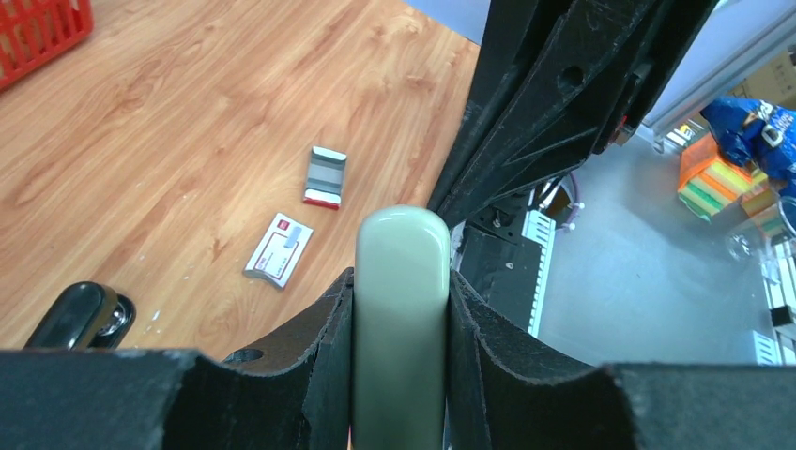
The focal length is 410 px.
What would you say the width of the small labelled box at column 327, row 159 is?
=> 0.037 meters
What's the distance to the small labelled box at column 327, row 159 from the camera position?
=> 0.452 meters
